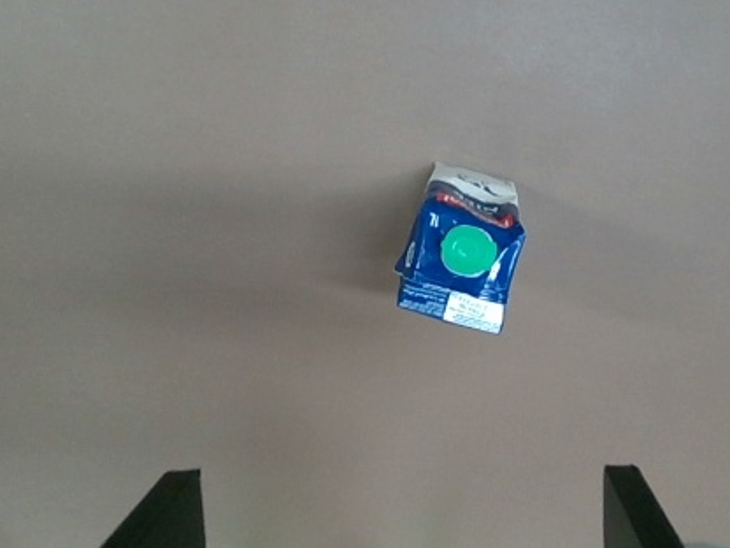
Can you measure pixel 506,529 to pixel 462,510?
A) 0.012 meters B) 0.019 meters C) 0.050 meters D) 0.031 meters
C) 0.050 meters
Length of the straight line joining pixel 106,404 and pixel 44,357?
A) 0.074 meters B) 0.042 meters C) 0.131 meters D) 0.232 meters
A) 0.074 meters
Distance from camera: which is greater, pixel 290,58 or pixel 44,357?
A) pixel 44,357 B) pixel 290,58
A) pixel 44,357
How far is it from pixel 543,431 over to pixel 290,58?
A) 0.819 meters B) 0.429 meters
B) 0.429 meters
